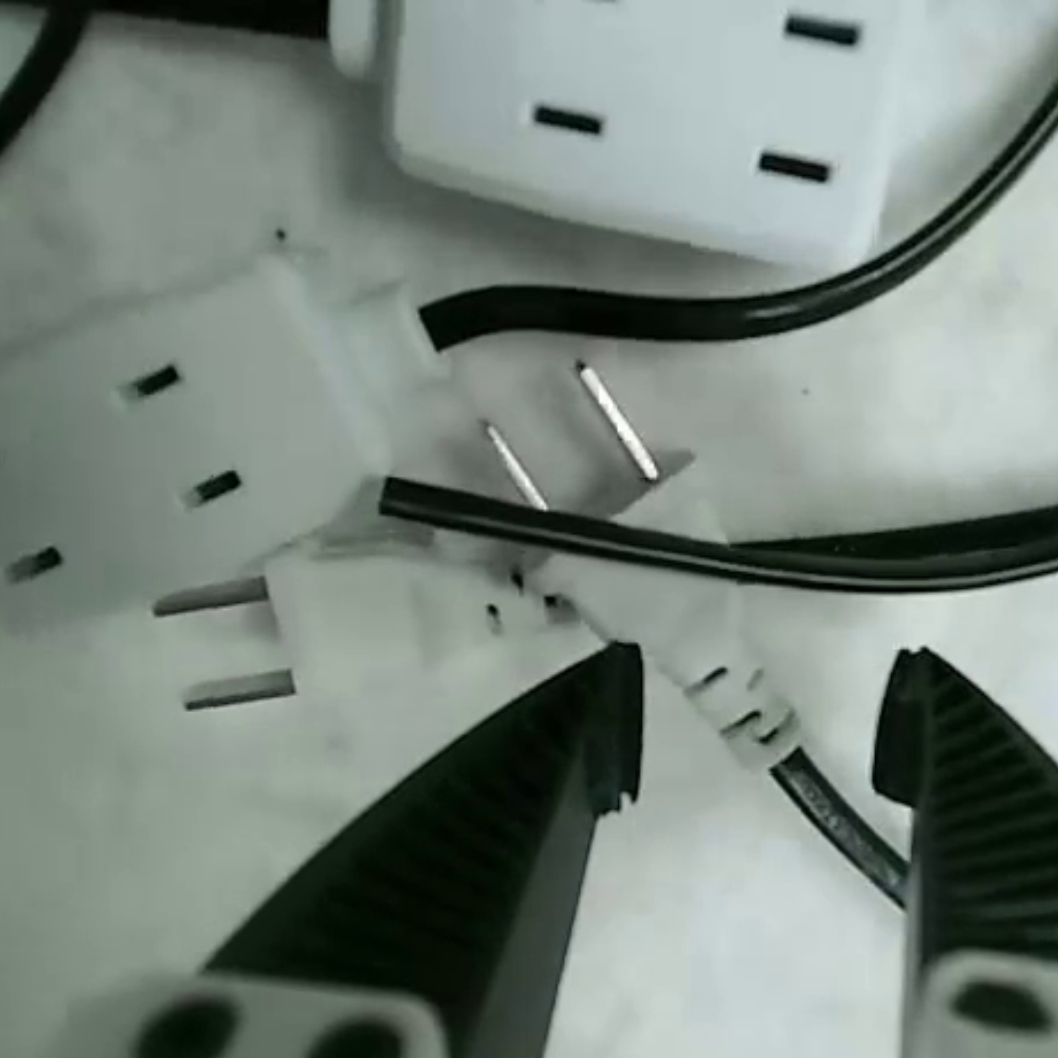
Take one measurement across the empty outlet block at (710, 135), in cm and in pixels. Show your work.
Actual size ≈ 4.9 cm
Endpoints: (389, 135), (891, 135)
Size in pixels = 891 - 389 = 502 px
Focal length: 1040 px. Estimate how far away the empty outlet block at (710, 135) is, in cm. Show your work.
Distance = focal length * actual size / size in pixels = 1040 * 4.9 / 502 = 10.2 cm
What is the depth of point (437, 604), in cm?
13.2
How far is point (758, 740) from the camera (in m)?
0.132
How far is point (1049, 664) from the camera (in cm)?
13.9
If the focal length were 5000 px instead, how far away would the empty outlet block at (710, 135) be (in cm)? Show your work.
Distance = focal length * actual size / size in pixels = 5000 * 4.9 / 502 = 48.8 cm
